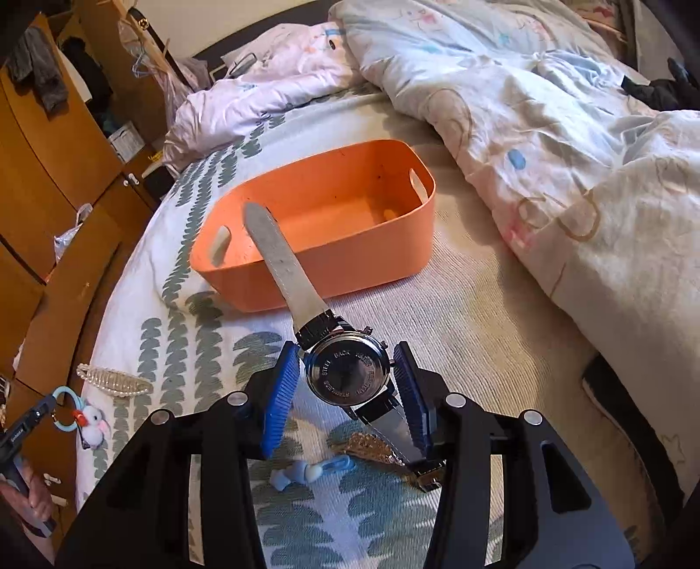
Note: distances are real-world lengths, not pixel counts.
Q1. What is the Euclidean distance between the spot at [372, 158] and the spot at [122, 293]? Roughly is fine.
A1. about 47 cm

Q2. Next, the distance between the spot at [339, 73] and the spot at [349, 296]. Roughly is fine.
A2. about 69 cm

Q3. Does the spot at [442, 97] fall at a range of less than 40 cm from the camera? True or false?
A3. true

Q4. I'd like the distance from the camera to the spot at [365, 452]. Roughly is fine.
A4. about 14 cm

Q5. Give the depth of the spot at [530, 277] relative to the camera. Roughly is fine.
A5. about 17 cm

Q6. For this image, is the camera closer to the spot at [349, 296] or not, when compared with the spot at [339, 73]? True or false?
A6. true

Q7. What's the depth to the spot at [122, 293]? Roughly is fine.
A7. about 37 cm

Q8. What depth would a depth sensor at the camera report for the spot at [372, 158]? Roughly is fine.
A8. about 25 cm

